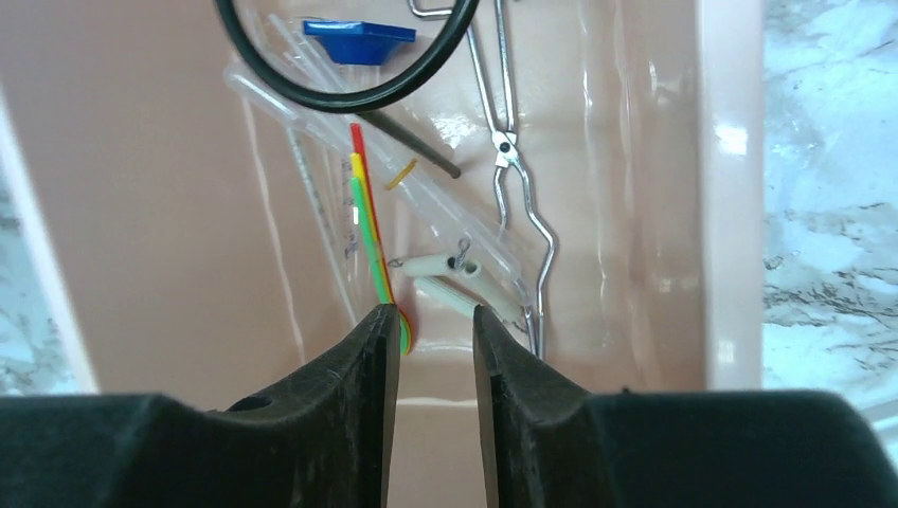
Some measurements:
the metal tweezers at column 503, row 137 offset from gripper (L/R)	Right 3.2 centimeters
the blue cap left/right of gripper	Left
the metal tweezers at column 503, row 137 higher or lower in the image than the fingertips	Higher
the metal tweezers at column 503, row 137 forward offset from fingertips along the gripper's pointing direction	11.8 centimeters
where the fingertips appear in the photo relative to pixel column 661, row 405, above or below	Above
